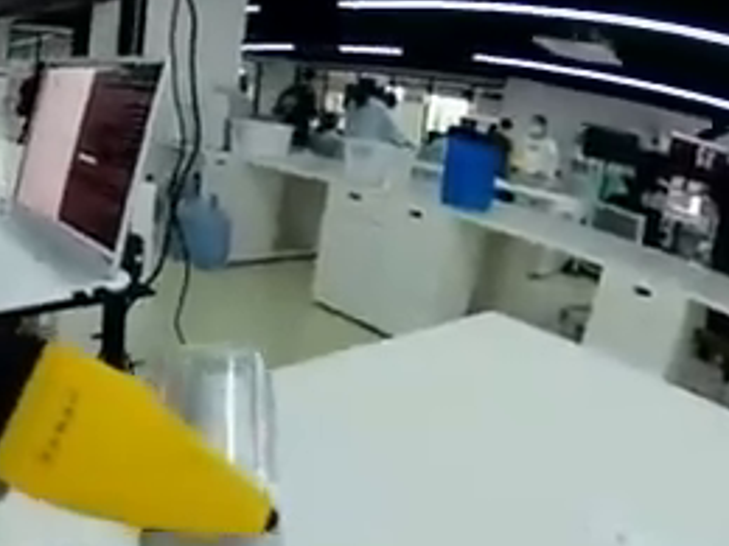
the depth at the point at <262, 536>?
0.104 metres.
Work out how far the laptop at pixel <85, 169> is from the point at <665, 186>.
4.911 metres.
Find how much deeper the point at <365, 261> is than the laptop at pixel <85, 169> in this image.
2.457 metres.
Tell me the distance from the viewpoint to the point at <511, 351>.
1.021 metres.
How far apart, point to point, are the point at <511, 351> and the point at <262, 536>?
0.964 metres.
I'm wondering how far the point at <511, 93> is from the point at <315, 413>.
5.701 metres.
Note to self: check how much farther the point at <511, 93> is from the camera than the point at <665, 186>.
1.245 metres.
